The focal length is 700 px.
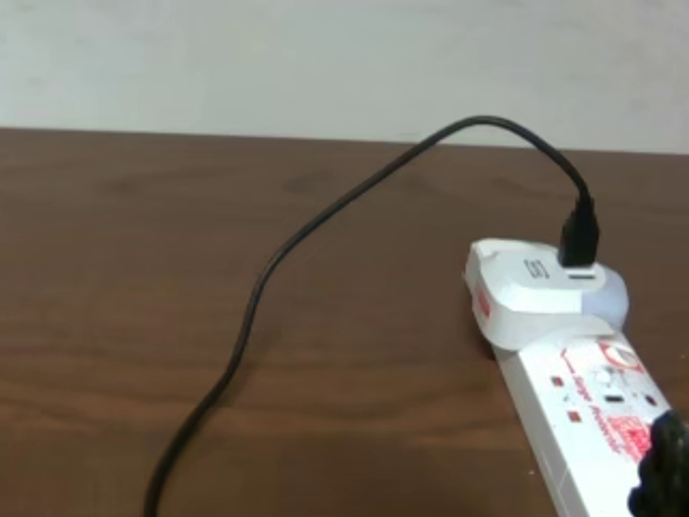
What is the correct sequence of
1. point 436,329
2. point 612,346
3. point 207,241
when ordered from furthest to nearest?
point 207,241 > point 436,329 > point 612,346

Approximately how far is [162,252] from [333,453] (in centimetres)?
19.3

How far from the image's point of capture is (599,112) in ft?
2.066

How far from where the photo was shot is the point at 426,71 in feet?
1.959

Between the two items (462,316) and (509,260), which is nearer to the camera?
(509,260)

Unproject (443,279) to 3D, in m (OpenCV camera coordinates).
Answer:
(0.060, 0.013, 0.443)

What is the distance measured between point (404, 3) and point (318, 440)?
0.385 metres

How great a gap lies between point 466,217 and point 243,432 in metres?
0.260

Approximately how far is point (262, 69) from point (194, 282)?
243 mm

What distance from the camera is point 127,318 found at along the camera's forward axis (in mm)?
383

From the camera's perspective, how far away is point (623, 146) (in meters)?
0.648

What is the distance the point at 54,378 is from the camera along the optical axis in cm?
33.6

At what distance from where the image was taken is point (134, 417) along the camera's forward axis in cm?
32.1

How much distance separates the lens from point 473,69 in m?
0.599

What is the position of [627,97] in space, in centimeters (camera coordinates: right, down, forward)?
(24.3, -13.9, 62.3)

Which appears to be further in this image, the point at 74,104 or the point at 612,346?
the point at 74,104

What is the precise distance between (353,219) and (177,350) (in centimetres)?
18.1

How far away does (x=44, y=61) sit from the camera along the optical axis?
0.565 meters

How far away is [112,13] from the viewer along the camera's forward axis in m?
0.549

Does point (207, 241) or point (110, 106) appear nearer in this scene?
point (207, 241)

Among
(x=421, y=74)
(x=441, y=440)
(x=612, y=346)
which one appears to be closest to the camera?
(x=441, y=440)

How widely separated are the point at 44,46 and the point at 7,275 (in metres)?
0.247

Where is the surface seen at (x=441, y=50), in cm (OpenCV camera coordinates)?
(7.9, -17.4, 58.9)
